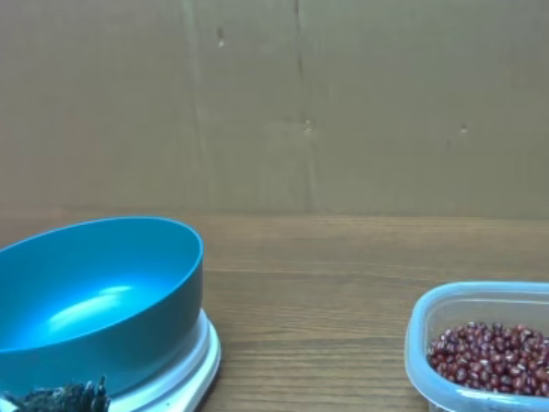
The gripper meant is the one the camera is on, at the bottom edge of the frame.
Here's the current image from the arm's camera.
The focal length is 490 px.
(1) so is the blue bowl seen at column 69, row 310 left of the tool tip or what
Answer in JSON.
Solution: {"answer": true}
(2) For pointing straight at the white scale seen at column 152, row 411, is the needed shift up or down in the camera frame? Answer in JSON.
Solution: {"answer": "down"}
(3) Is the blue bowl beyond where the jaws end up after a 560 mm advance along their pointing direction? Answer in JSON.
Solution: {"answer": false}
